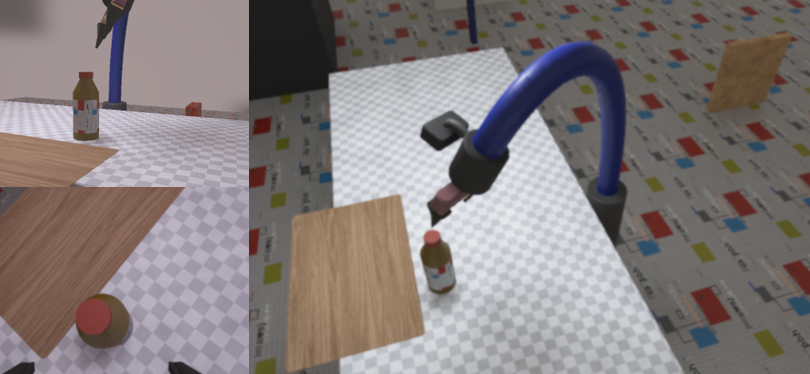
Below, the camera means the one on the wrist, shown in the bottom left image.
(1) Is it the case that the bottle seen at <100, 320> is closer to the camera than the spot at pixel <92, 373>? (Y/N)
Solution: Y
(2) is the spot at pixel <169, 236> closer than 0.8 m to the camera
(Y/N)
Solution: Y
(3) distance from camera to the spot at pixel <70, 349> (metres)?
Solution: 0.33 m
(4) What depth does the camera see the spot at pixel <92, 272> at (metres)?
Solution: 0.35 m
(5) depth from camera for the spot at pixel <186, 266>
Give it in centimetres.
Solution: 34 cm
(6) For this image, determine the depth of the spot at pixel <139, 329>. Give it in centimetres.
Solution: 33 cm
